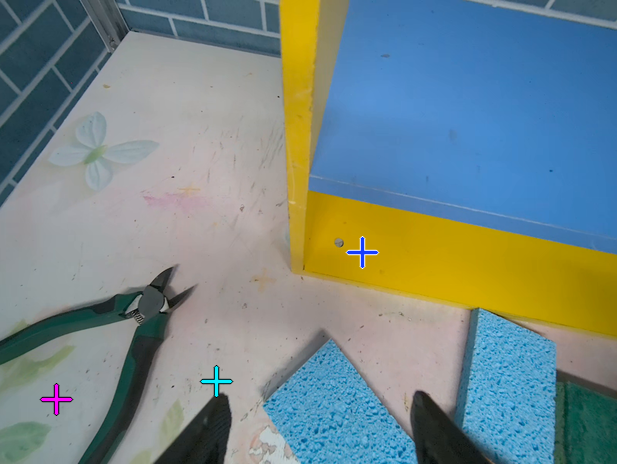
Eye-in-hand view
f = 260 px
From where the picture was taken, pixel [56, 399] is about 0.212 m away.
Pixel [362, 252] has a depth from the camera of 0.269 m.
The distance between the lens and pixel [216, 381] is 0.222 m.
